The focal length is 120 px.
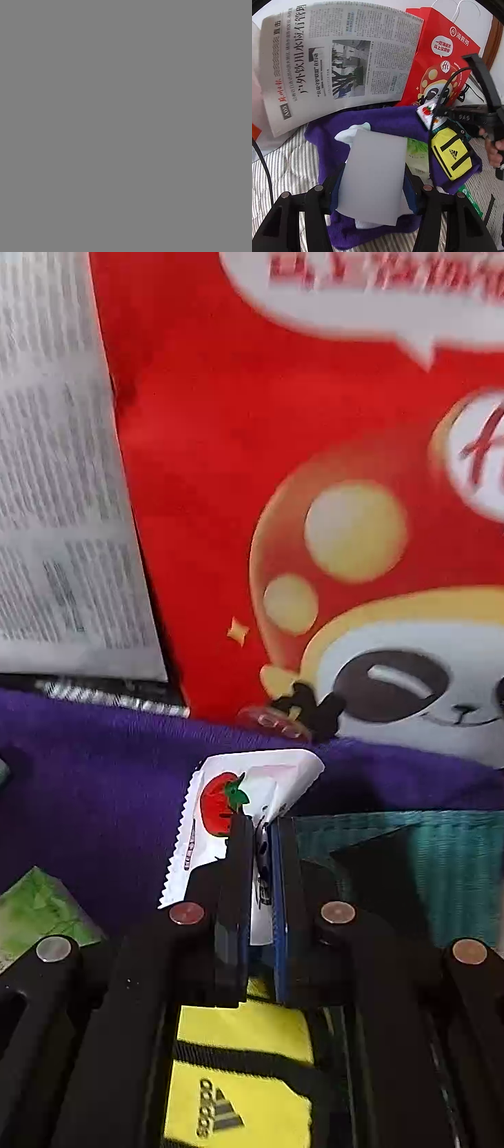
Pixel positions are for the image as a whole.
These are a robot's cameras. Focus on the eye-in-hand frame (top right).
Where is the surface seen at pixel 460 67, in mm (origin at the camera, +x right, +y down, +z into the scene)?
(229, -168, 242)

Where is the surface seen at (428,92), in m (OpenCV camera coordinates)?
(0.129, -0.087, 0.277)

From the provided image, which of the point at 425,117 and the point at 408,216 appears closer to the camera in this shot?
the point at 408,216

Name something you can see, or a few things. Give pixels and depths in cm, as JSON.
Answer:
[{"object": "purple fleece towel", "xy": [390, 120], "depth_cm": 26.6}, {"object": "striped bed sheet", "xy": [293, 165], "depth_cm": 16.7}, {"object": "grey flat sheet", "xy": [375, 174], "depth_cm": 9.6}]

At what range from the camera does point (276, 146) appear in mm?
168

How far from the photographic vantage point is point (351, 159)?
0.340 ft

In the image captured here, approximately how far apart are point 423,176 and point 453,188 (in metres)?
0.067

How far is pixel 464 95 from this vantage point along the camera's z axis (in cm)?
31.8

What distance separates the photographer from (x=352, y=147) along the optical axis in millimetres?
111

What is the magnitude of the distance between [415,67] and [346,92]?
15.0cm

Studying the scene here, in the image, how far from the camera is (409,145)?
20.9cm

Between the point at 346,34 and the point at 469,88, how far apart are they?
0.394 meters

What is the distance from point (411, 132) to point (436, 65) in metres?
0.173

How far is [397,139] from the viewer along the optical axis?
119 millimetres

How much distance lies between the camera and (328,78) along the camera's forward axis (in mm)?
170

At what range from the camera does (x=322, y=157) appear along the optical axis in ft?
0.517

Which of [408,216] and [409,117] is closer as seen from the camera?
[408,216]
